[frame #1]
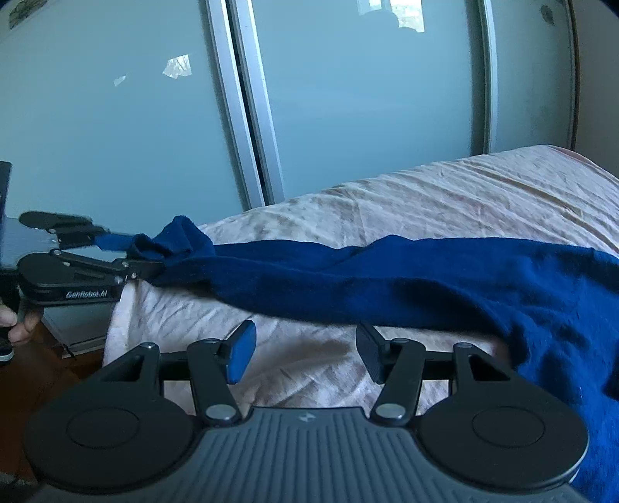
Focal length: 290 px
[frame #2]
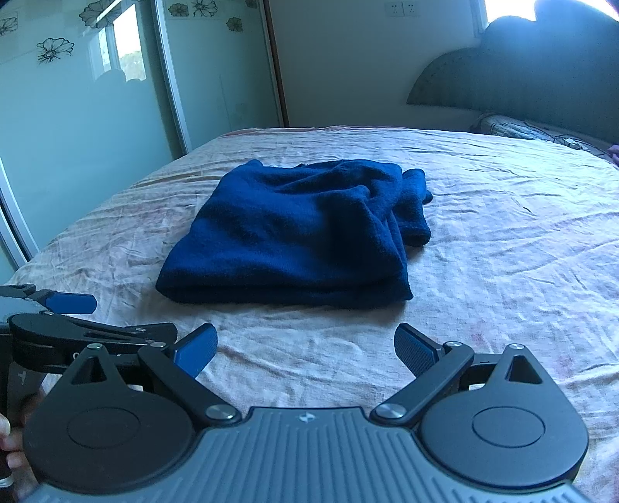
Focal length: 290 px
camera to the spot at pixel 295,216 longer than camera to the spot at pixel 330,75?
No.

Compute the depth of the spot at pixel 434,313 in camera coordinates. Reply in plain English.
From the viewpoint of this photo, the spot at pixel 434,313 is 18.4 cm away.

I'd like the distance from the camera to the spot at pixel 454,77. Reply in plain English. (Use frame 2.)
The spot at pixel 454,77 is at a depth of 105.9 cm.

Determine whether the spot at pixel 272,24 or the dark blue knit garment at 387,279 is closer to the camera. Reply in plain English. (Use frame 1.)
Of the spot at pixel 272,24 and the dark blue knit garment at 387,279, nearest the camera position is the dark blue knit garment at 387,279.

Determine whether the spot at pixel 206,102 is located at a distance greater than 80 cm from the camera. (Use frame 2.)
Yes.

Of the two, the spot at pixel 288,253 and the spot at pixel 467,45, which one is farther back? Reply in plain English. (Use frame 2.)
Ranking the spot at pixel 288,253 and the spot at pixel 467,45 by depth, the farther comes out as the spot at pixel 467,45.

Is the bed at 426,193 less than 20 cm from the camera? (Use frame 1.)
No.

